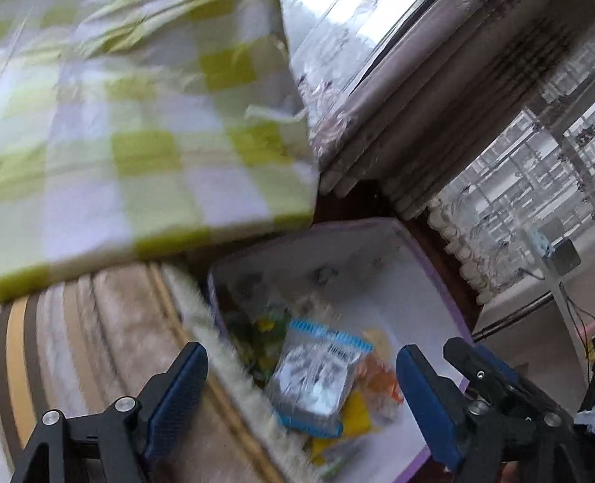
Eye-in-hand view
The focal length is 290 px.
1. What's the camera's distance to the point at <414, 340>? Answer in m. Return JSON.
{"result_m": 0.413}
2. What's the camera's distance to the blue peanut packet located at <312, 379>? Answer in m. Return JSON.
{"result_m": 0.219}
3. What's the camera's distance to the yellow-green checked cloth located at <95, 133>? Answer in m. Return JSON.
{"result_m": 0.186}
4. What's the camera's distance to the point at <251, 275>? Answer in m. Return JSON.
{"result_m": 0.284}
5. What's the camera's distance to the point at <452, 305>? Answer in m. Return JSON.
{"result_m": 0.370}
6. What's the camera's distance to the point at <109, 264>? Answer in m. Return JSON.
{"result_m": 0.145}
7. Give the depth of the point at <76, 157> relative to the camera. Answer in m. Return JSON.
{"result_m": 0.165}
